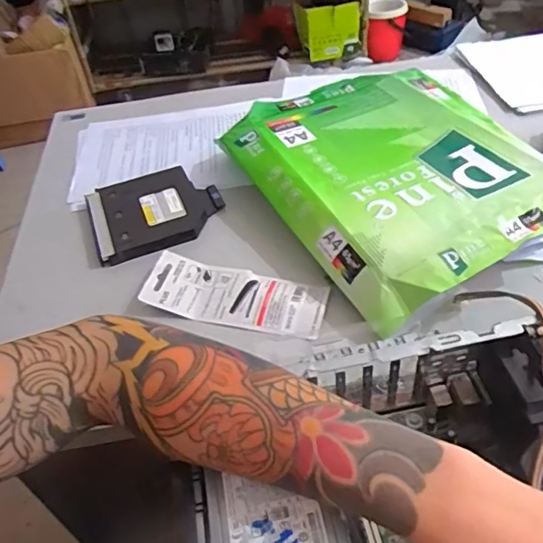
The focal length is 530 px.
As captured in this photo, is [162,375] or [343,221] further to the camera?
[343,221]

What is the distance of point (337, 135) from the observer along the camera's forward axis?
2.116 ft

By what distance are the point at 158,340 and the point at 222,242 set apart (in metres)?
0.32

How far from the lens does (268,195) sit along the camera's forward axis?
613 mm

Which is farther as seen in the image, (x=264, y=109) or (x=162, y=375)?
(x=264, y=109)

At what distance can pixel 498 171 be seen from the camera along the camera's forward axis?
544 millimetres

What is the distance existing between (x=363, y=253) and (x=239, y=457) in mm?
258

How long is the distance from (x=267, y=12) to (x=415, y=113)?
2.32 metres

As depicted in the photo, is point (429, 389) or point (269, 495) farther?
point (429, 389)

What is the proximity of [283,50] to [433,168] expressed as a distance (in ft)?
7.16

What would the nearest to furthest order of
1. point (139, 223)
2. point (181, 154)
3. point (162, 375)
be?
point (162, 375)
point (139, 223)
point (181, 154)

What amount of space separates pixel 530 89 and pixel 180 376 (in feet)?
2.31

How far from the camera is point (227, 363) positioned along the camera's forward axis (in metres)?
0.31

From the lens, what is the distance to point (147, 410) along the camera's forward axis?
0.992 feet

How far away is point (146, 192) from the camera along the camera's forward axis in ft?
2.23

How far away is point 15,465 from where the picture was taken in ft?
0.99

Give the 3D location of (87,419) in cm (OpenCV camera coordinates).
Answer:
(-11.3, 9.1, 32.5)

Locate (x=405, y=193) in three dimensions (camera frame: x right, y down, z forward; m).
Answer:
(0.136, -0.079, 0.541)

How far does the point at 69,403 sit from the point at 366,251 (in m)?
0.29

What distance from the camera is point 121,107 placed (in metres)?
0.92

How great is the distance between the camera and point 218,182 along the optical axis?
0.70m

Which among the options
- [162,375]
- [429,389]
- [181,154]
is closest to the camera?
[162,375]

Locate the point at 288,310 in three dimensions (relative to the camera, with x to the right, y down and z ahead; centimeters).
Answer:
(1.7, 3.9, 52.1)
